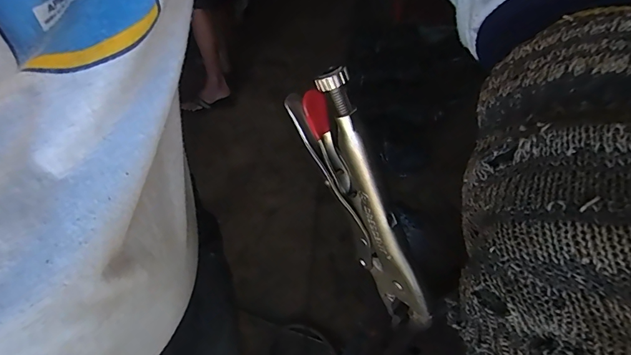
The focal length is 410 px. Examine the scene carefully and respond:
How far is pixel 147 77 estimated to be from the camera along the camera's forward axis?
0.655 ft

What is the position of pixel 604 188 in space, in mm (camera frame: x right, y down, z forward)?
(90, 3, 127)

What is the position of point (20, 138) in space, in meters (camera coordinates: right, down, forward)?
(-0.126, -0.016, 0.174)

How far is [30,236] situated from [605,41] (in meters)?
0.25

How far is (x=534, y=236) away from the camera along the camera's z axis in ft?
0.43

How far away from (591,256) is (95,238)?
191 millimetres

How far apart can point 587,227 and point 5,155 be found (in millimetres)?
218

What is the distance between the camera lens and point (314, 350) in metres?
1.14

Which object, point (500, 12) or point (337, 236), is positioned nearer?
point (500, 12)

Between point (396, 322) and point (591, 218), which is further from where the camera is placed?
point (396, 322)

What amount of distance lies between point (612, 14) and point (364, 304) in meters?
1.20

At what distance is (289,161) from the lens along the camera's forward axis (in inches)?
67.05

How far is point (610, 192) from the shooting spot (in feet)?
0.41

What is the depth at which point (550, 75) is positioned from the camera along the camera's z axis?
0.514 ft

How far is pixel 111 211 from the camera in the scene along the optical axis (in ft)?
0.61

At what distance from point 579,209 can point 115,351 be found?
0.24 m

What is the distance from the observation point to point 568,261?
0.12 m

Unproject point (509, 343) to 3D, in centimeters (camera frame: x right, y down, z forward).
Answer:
(6.6, 5.6, 13.8)

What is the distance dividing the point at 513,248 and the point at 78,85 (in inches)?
7.31

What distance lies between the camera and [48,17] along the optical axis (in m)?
0.15

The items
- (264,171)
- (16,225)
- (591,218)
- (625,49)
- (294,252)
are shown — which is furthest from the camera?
(264,171)

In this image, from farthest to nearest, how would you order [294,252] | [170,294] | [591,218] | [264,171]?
1. [264,171]
2. [294,252]
3. [170,294]
4. [591,218]

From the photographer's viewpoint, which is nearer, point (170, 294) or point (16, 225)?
point (16, 225)
